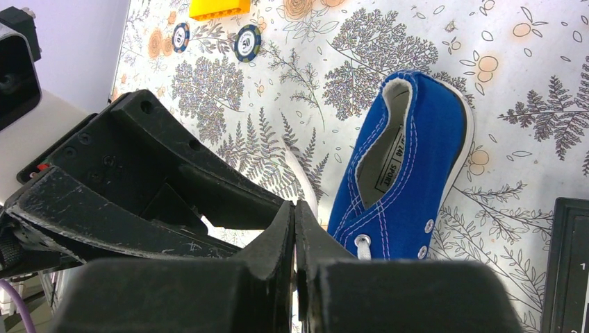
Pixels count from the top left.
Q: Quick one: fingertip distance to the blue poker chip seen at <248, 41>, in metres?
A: about 0.240 m
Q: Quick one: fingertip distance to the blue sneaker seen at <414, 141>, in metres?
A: about 0.070 m
